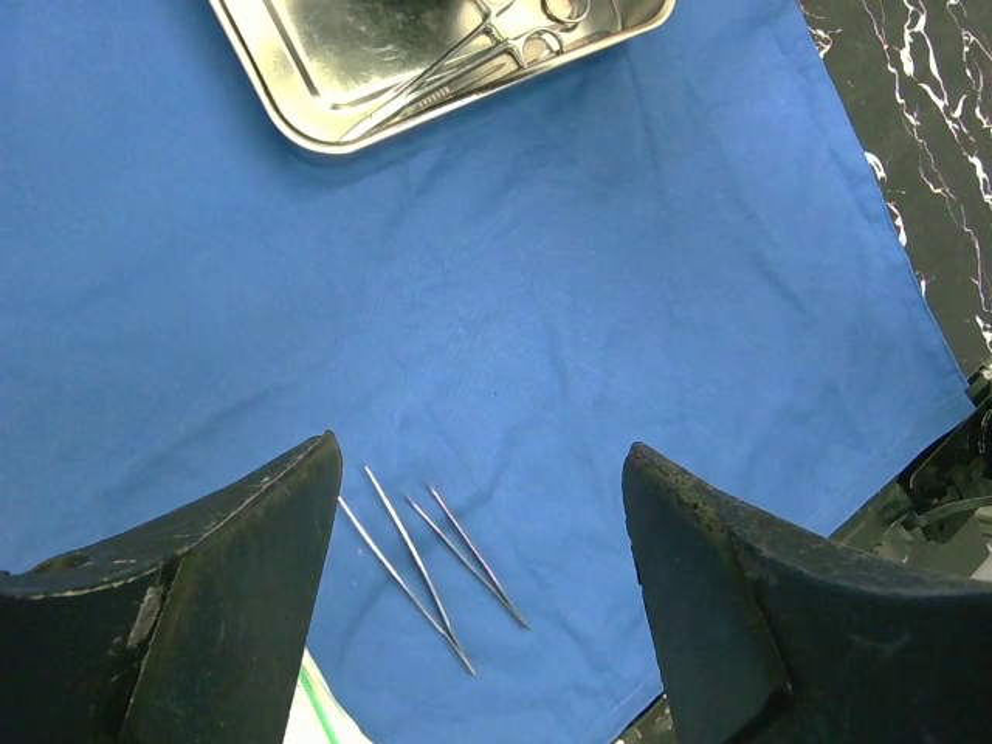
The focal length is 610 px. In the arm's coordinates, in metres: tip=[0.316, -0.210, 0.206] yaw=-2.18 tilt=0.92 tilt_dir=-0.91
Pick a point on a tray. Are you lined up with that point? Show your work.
Tray: at (346, 73)
Going straight down, the gripper lands at: (358, 411)
Error right in the image ~ -0.007 m
Error up in the image ~ 0.178 m
Image right, in the arm's axes = (cos(yaw), sin(yaw)) = (cos(-2.18), sin(-2.18)) = (-0.572, -0.820)
Image up, in the arm's axes = (-sin(yaw), cos(yaw)) = (0.820, -0.572)
Move = error right * image right + error up * image up = -0.007 * (-0.572, -0.820) + 0.178 * (0.820, -0.572) = (0.150, -0.096) m
New position = tip + move = (0.316, -0.210) + (0.150, -0.096) = (0.466, -0.306) m
Length of the move = sqrt(0.150**2 + (-0.096)**2) = 0.178 m
Lined up (within 0.02 m)? 0.178 >= 0.02, so no
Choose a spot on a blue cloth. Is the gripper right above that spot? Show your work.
Blue cloth: at (642, 247)
Going straight down, the gripper lands at: (358, 411)
Error right in the image ~ 0.173 m
Error up in the image ~ 0.098 m
Image right, in the arm's axes = (cos(yaw), sin(yaw)) = (cos(-2.18), sin(-2.18)) = (-0.572, -0.820)
Image up, in the arm's axes = (-sin(yaw), cos(yaw)) = (0.820, -0.572)
Move = error right * image right + error up * image up = 0.173 * (-0.572, -0.820) + 0.098 * (0.820, -0.572) = (-0.019, -0.198) m
New position = tip + move = (0.316, -0.210) + (-0.019, -0.198) = (0.297, -0.408) m
Length of the move = sqrt((-0.019)**2 + (-0.198)**2) = 0.199 m
Lined up (within 0.02 m)? 0.199 >= 0.02, so no
